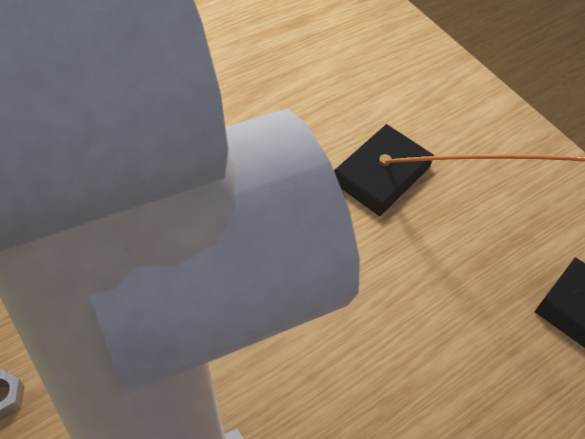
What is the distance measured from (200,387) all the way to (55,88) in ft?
0.592

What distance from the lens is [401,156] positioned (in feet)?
2.728

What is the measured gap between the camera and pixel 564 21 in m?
2.201

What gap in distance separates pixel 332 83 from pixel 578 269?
40.0 centimetres

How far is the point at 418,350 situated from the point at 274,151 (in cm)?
49.2

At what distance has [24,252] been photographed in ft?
0.750

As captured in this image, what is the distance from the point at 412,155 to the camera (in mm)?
833

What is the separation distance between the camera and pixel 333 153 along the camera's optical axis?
86.4 centimetres

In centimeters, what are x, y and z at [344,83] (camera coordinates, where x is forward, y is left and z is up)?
(93.7, -7.1, 18.7)

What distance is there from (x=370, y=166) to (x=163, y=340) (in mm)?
589

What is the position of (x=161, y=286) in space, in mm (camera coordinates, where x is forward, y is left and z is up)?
(252, 48, -24)

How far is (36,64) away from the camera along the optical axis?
0.184 m

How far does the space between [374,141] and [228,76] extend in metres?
0.232

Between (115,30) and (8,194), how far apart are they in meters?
0.056

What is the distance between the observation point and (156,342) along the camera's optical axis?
10.18 inches

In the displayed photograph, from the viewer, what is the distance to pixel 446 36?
1.003 metres

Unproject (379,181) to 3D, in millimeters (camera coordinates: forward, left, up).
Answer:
(808, -103, 45)

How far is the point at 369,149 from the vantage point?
32.91 inches
